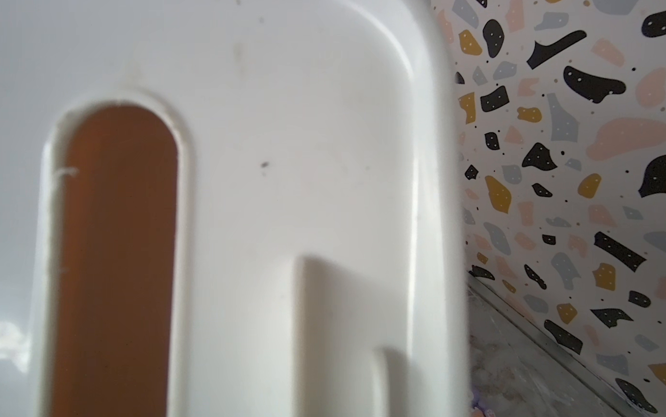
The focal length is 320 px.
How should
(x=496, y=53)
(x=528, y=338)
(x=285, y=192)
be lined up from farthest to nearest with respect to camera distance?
(x=528, y=338), (x=496, y=53), (x=285, y=192)

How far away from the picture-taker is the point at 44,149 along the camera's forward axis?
0.209 feet

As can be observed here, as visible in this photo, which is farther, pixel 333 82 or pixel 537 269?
pixel 537 269

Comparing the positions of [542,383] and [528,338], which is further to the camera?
[528,338]

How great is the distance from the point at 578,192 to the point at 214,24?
1.643ft

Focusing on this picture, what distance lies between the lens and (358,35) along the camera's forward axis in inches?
2.84

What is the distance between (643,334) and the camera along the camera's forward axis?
17.76 inches

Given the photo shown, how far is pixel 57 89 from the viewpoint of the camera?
65mm

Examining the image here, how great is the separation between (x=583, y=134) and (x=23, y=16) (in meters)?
0.497

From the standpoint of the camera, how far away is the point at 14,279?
0.062 m

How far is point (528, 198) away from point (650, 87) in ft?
0.622

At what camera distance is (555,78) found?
399 mm

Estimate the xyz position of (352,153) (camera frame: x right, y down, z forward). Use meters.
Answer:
(0.004, -0.011, 0.069)

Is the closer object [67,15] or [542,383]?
[67,15]

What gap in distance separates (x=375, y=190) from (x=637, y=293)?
53.1cm

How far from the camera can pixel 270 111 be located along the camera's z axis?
0.068m

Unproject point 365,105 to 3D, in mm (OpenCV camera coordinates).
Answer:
(7, -21, 71)

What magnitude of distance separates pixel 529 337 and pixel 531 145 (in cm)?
31.7

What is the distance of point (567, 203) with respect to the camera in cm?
45.7

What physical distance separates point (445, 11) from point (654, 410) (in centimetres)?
59.8

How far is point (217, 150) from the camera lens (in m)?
0.066

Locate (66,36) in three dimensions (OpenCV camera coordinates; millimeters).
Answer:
(-59, -35, 67)

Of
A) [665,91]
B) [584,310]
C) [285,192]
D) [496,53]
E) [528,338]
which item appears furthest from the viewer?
[528,338]
